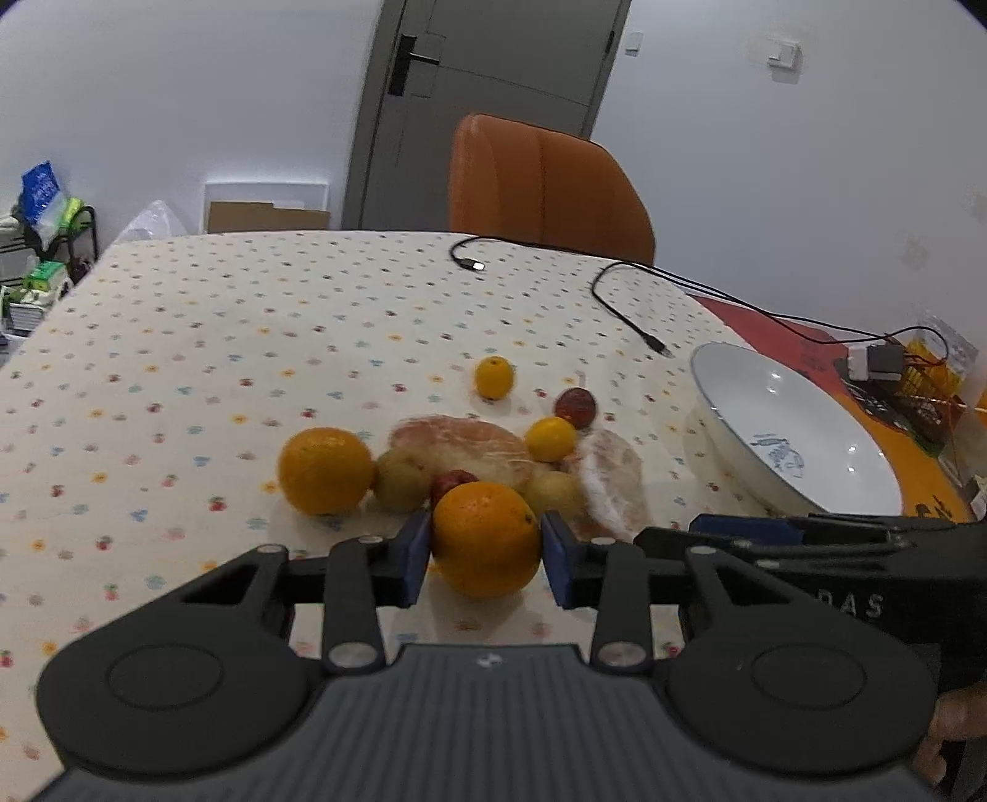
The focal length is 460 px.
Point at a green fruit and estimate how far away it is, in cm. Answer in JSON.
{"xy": [402, 483], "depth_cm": 18.3}
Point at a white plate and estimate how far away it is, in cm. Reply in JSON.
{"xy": [800, 452], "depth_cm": 31.1}
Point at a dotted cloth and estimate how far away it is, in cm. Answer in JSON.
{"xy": [152, 405], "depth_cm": 20.0}
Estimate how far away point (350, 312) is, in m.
0.317
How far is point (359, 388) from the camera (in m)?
0.254
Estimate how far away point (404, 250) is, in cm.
44.3
